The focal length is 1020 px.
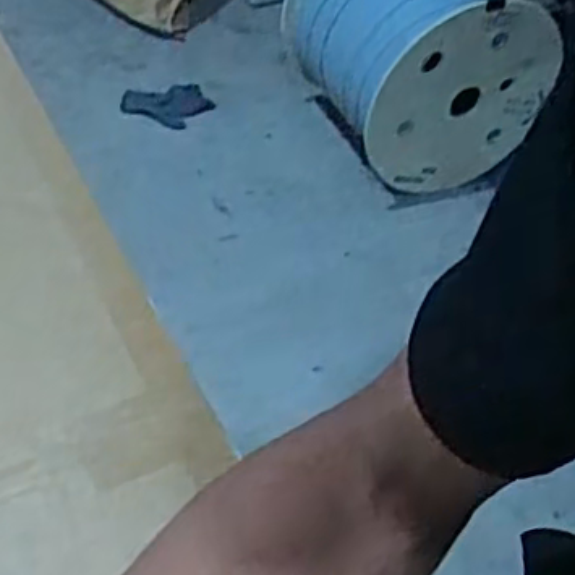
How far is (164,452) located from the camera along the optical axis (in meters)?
0.493

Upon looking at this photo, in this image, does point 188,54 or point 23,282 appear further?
point 188,54

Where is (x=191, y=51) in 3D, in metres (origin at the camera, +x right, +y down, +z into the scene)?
(-0.184, -0.453, 1.989)

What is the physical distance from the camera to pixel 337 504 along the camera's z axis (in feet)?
1.259

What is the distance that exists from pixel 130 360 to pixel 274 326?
0.971 m

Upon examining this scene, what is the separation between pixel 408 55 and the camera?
5.059 feet

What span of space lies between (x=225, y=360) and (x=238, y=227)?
0.292 m

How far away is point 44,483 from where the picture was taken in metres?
0.477

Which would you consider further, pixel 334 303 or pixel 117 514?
pixel 334 303

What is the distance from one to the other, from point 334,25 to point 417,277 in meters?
0.439

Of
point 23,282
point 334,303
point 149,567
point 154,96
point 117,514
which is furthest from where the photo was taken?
point 154,96

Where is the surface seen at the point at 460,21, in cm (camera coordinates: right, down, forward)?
(25.2, -38.7, 153.7)

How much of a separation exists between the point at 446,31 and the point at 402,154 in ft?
0.699

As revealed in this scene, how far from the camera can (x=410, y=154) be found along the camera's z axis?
65.54 inches

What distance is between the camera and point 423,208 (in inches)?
66.72

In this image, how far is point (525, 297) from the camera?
1.338ft

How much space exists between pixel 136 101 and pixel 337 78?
379 millimetres

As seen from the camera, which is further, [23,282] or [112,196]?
[112,196]

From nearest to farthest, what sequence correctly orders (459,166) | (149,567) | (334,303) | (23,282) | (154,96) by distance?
(149,567) < (23,282) < (334,303) < (459,166) < (154,96)

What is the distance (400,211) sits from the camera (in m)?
1.694

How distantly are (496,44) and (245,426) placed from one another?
705mm

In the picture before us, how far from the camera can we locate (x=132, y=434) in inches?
19.69

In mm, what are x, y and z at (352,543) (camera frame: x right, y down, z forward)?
(25, 98, 388)
